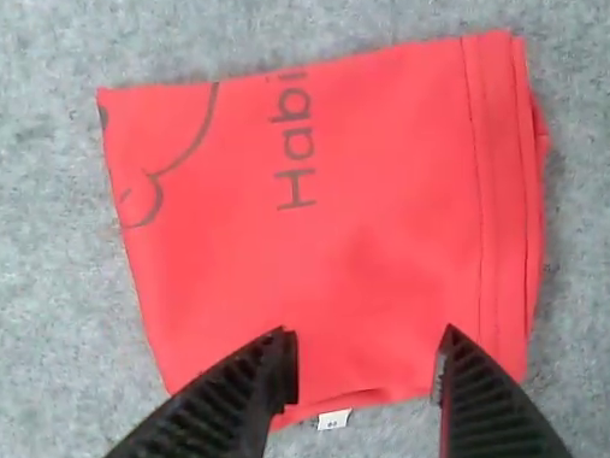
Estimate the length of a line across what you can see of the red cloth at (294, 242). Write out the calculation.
True span: about 16.6 cm
Endpoints: (131, 267), (541, 206)
Span in pixels = sqrt((541 - 131)^2 + (267 - 206)^2) = 415 px
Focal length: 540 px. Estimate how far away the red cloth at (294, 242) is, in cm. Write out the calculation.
Distance from the camera = focal length * true span / span in pixels = 540 * 16.6 / 415 = 21.6 cm
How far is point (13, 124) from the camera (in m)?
0.24
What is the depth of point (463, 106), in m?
0.21
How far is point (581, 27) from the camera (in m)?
0.23
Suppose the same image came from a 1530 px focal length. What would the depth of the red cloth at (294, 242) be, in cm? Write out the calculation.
Distance from the camera = focal length * true span / span in pixels = 1530 * 16.6 / 415 = 61.2 cm
